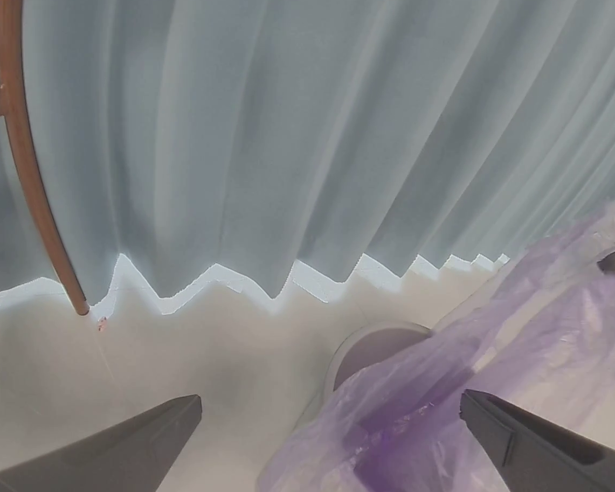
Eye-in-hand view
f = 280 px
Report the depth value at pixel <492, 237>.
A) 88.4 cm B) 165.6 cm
A)
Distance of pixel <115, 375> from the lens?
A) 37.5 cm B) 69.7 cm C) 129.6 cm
A)
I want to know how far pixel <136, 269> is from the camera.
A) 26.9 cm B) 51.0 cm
B)
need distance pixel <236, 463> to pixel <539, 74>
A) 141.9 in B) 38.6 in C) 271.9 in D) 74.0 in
B)
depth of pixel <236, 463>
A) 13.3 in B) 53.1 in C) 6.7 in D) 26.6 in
A)
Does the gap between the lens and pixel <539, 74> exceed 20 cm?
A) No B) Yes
B)
